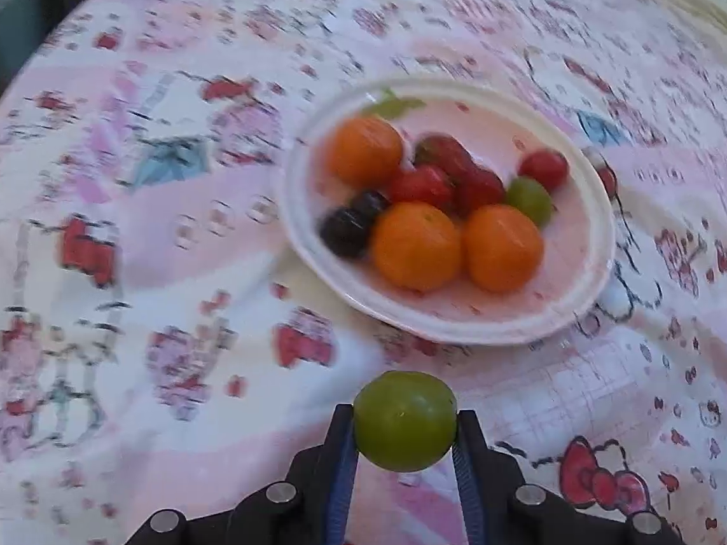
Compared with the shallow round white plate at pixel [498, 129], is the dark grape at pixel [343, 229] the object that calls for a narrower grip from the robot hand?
Yes
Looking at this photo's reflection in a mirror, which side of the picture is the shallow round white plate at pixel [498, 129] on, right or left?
Left
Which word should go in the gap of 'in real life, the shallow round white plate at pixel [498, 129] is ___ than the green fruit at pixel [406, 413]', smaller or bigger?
Bigger
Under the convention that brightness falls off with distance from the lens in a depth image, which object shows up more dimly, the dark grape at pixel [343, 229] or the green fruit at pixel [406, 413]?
The dark grape
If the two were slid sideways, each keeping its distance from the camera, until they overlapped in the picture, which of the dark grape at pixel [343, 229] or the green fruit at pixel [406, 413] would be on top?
The green fruit
